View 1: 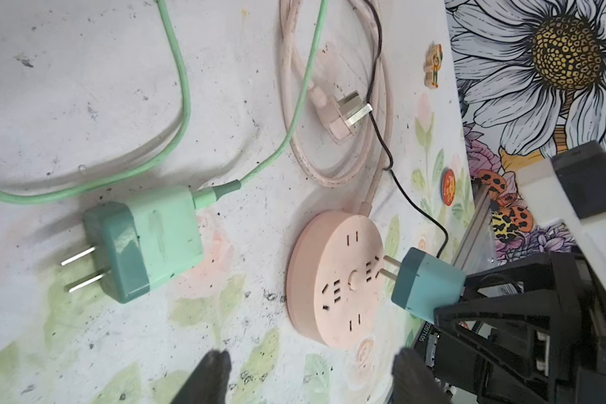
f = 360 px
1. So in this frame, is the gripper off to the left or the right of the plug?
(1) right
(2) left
1
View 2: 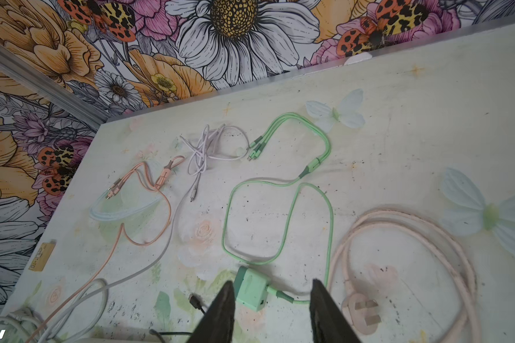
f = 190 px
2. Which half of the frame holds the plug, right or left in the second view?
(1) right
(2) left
1
